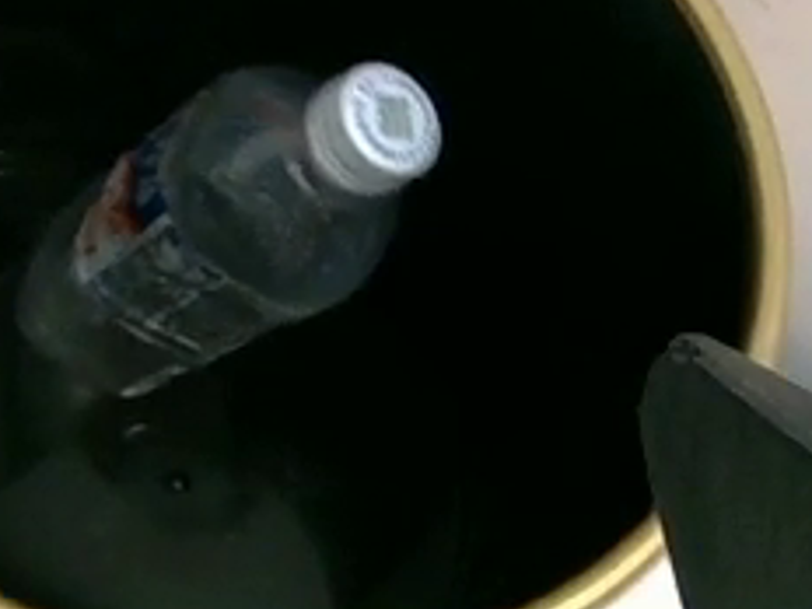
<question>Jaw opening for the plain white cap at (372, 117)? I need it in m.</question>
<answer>0.03</answer>
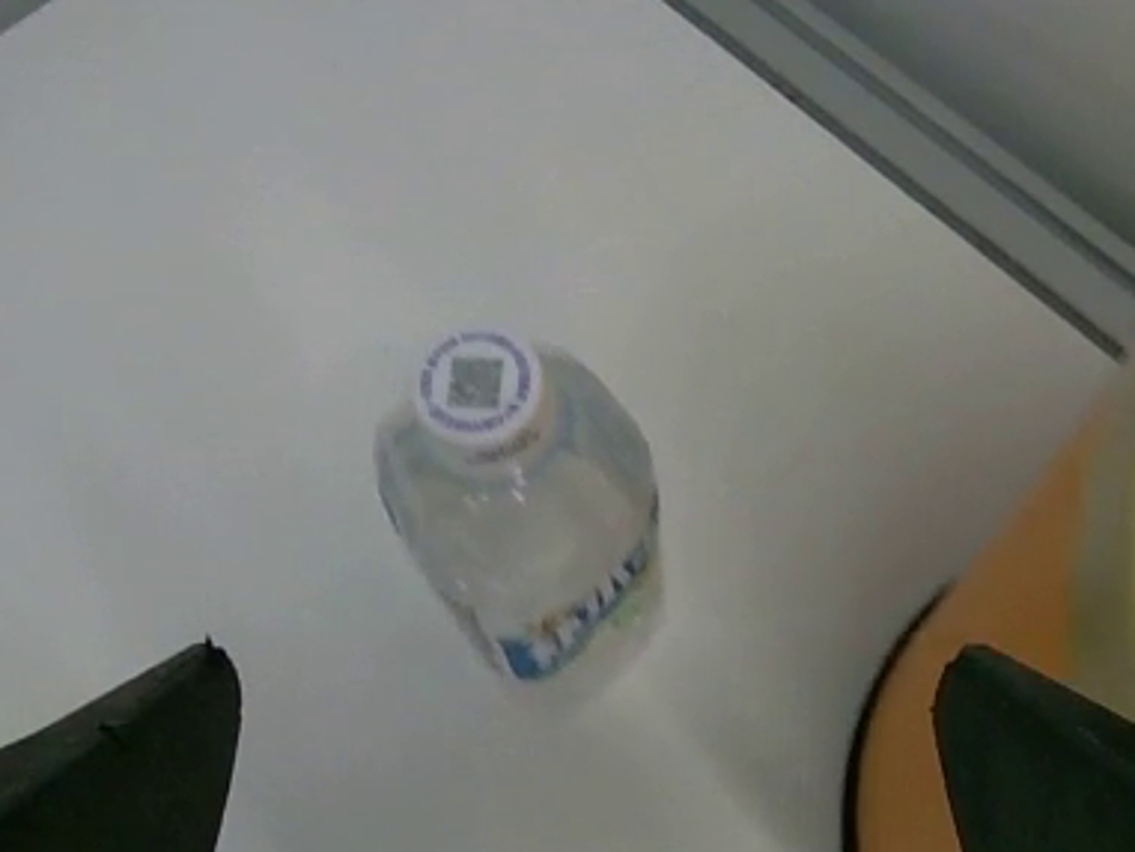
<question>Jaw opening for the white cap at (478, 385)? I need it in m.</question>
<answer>0.03</answer>
